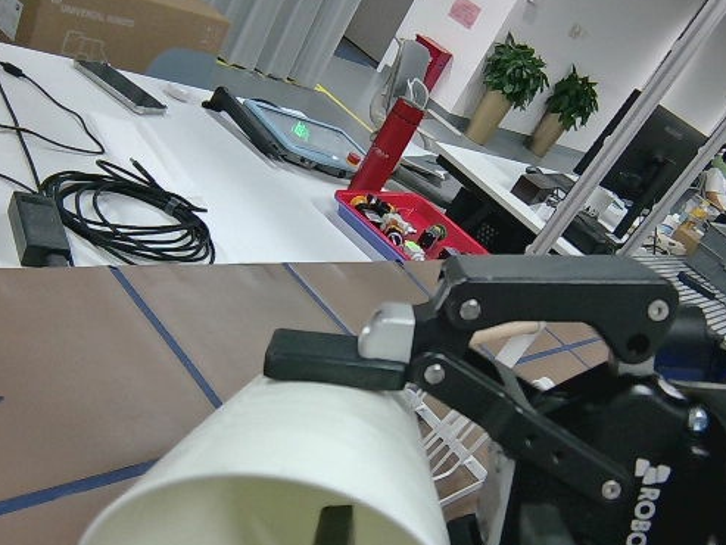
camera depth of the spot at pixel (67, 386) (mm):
543
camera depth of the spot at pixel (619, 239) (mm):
2176
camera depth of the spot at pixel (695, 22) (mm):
1165
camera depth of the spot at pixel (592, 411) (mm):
182
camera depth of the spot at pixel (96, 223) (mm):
862
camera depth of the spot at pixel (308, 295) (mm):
849
